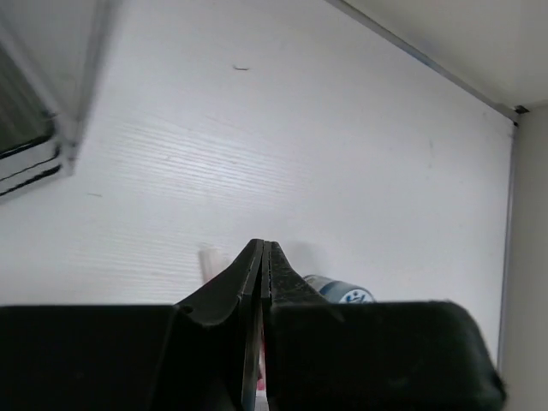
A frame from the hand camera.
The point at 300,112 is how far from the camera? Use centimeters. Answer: 37.8 cm
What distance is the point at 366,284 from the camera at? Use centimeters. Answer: 43.4 cm
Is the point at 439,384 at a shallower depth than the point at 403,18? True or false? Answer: True
